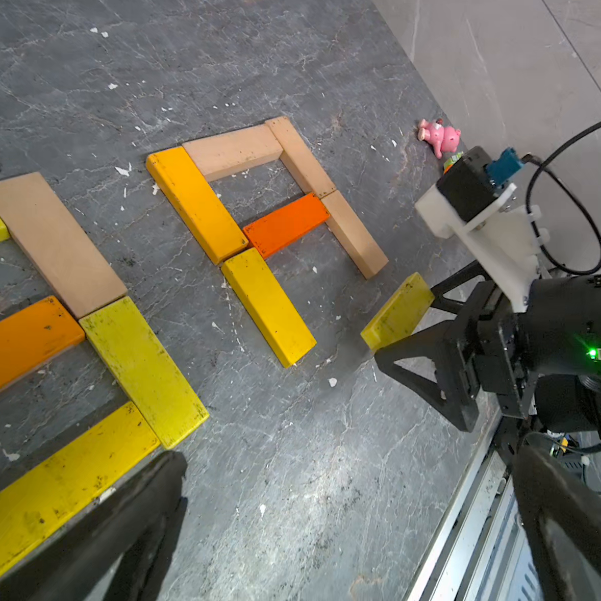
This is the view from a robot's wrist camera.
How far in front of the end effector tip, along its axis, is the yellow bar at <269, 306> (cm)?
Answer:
16.8
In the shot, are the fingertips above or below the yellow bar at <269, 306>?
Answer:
below
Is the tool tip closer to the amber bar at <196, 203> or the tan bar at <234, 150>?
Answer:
amber bar
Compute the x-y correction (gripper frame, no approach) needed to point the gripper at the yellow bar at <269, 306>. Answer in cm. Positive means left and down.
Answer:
[+6.4, +4.9]
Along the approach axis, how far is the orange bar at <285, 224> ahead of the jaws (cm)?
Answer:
23.2
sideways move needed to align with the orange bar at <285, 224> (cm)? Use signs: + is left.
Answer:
+5.8
